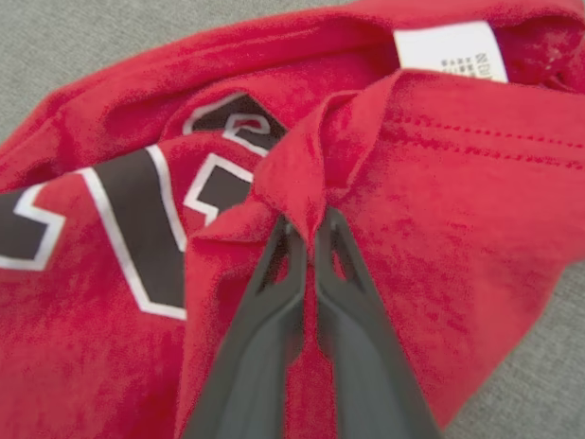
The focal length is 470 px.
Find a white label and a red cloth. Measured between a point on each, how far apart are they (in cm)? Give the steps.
White label: pixel (452, 51), depth ≈ 12.0 cm
Red cloth: pixel (491, 159), depth ≈ 11.8 cm
Gap across the image ≈ 2.9 cm
Depth gap = 12.0 - 11.8 = 0.2 cm
Straight-line distance = √(gap across the image² + depth gap²) = √(2.9² + 0.2²) = 2.9 cm
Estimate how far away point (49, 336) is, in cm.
10.9
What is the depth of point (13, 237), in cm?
10.0
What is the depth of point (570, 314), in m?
0.129
